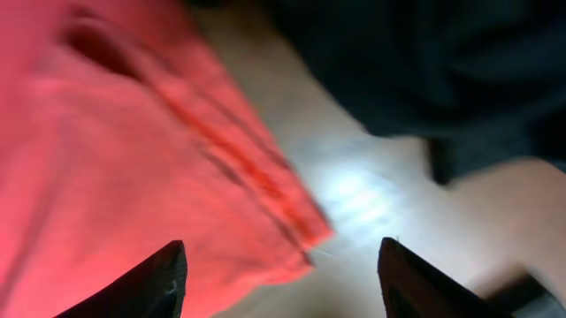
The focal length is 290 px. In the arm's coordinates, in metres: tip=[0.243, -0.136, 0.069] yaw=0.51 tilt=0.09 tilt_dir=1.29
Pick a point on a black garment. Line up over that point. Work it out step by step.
Black garment: pixel (440, 70)
Going straight down, the gripper lands at: (272, 166)
Error right in the picture ≈ 0.078 m
Error up in the picture ≈ 0.057 m
Picture right, in the arm's axes = (cos(yaw), sin(yaw)) = (cos(0.51), sin(0.51)) = (0.873, 0.488)
Picture up, in the arm's axes = (-sin(yaw), cos(yaw)) = (-0.488, 0.873)
Move = error right × picture right + error up × picture up = 0.078 × (0.873, 0.488) + 0.057 × (-0.488, 0.873) = (0.040, 0.088) m
New position = tip + move = (0.243, -0.136) + (0.040, 0.088) = (0.283, -0.048) m
Distance to move = √(0.040² + 0.088²) = 0.097 m
Lined up already (within 0.02 m)? 0.097 ≥ 0.02, so no
